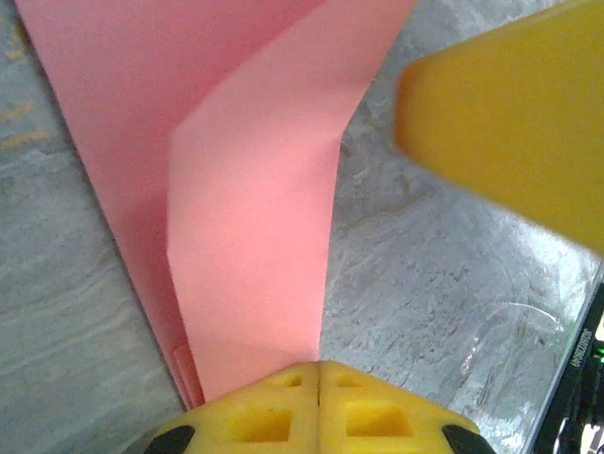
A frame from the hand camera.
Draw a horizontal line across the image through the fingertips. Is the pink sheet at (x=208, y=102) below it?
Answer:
No.
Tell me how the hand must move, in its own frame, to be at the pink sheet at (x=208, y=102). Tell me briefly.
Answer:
2.0cm left, 6.2cm up and 0.6cm forward.
